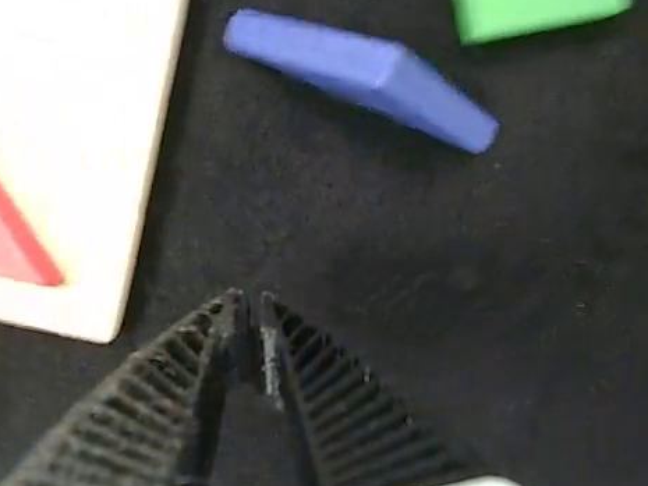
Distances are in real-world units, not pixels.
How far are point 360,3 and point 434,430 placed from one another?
0.101 meters

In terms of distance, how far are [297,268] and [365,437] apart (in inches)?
2.70

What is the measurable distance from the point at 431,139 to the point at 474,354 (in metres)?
0.056

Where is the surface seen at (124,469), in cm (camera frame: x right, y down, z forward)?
(-2.7, 3.1, 8.5)

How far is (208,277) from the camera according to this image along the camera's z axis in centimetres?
15.5

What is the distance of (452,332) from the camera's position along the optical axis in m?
0.163

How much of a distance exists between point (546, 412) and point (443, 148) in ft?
0.243

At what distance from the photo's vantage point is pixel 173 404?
0.097 m

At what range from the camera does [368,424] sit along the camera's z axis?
0.315 feet

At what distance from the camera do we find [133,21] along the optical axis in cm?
14.3

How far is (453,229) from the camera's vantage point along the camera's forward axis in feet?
0.523

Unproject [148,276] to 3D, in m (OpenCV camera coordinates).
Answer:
(-0.043, 0.008, 0.153)

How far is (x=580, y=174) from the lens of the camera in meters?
0.161

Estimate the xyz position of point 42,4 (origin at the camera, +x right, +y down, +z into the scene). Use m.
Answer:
(-0.064, -0.054, 0.141)

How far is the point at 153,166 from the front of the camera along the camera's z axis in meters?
0.150

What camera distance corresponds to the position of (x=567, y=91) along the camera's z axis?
15.8 cm

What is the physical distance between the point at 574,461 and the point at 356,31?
4.88 inches

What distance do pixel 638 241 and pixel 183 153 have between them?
11.6 cm
